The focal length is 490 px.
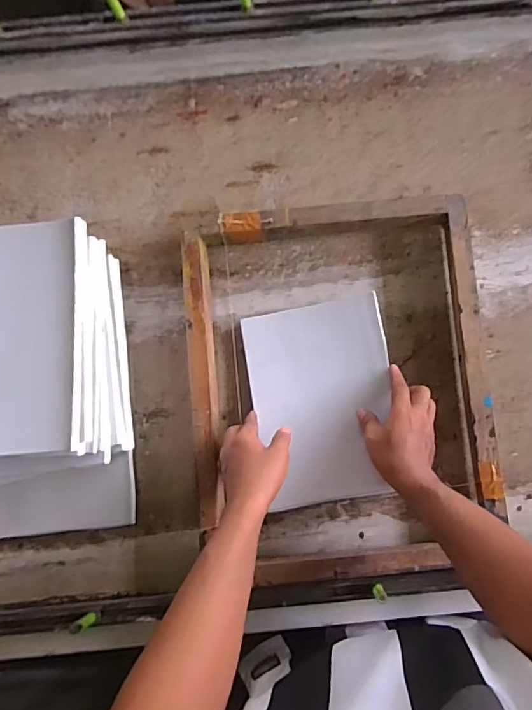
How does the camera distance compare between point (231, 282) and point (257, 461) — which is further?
point (231, 282)

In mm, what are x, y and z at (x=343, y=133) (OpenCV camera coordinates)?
(126, -330, 752)

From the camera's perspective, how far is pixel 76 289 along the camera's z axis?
0.624 m

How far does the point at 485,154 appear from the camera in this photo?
0.701 meters

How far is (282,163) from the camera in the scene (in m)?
0.761

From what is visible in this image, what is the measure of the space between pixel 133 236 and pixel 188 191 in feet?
0.344

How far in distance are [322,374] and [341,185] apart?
0.934ft

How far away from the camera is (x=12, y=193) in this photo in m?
0.818

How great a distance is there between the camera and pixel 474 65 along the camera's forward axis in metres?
0.724

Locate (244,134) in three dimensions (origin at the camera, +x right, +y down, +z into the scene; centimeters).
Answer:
(-2.1, -32.7, 77.4)

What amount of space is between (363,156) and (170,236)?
0.312 meters

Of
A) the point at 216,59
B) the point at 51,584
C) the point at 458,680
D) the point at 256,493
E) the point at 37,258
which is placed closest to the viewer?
the point at 458,680

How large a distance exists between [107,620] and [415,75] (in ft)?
2.889

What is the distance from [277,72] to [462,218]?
368mm

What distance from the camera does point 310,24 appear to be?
77.1 cm

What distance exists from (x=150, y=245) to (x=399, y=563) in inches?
22.38

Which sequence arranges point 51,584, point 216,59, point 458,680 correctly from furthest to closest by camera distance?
point 216,59 → point 51,584 → point 458,680

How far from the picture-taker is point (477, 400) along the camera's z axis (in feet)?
1.965

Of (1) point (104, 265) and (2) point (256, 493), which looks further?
(1) point (104, 265)

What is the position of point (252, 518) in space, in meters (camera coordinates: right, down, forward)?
(-0.009, 0.176, 0.515)

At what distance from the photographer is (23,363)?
0.630m

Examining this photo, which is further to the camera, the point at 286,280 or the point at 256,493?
the point at 286,280

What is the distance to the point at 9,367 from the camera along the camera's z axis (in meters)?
0.629
